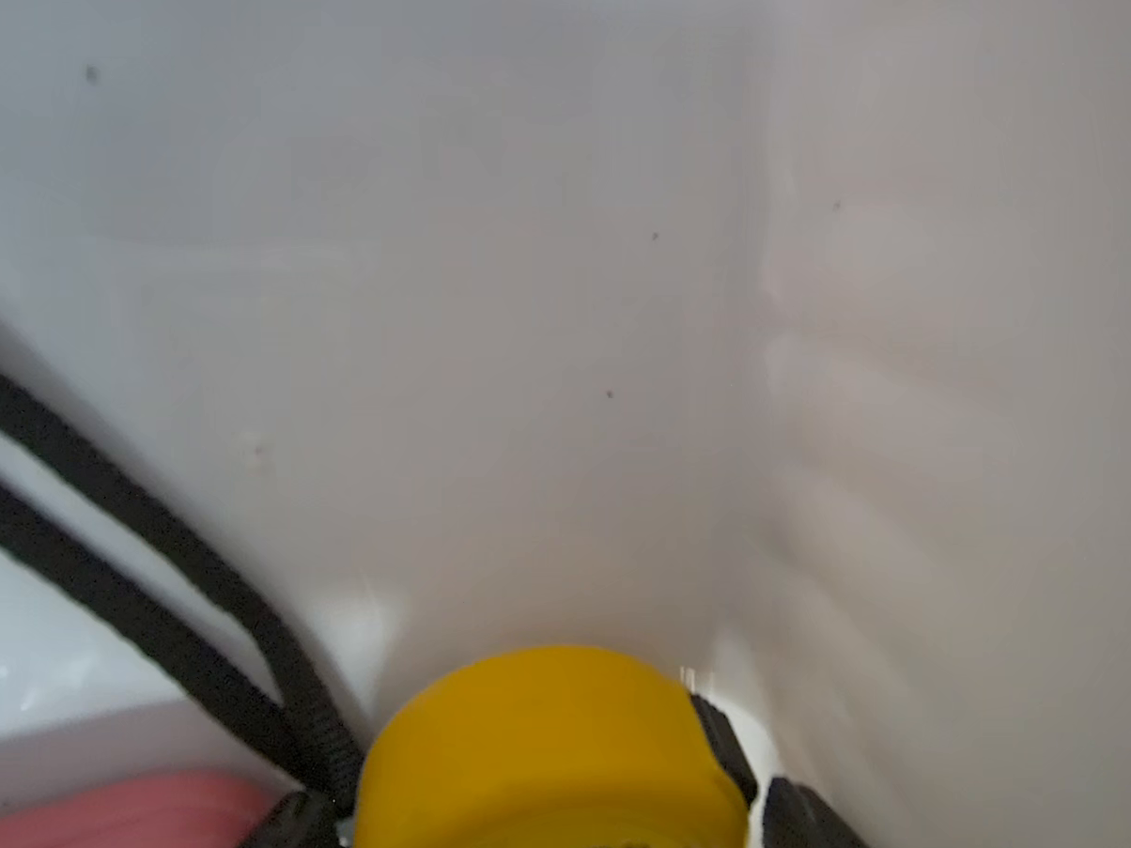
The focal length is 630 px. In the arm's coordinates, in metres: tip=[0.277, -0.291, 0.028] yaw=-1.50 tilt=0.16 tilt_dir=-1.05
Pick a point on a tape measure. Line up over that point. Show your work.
Tape measure: at (558, 785)
Going straight down, the gripper lands at: (552, 822)
Gap right in the picture ≈ -0.001 m
Gap up in the picture ≈ 0.020 m
Picture right, in the arm's axes = (cos(yaw), sin(yaw)) = (cos(-1.50), sin(-1.50)) = (0.071, -0.997)
Picture up, in the arm's axes = (-sin(yaw), cos(yaw)) = (0.997, 0.071)
Move = gap right · picture right + gap up · picture up = -0.001 · (0.071, -0.997) + 0.020 · (0.997, 0.071) = (0.020, 0.002) m
Target = tip + move = (0.277, -0.291) + (0.020, 0.002) = (0.297, -0.289) m
Distance to move = √(0.020² + 0.002²) = 0.02010 m
Lined up to begin with (within 0.02 m)? 0.02010 ≥ 0.02, so no
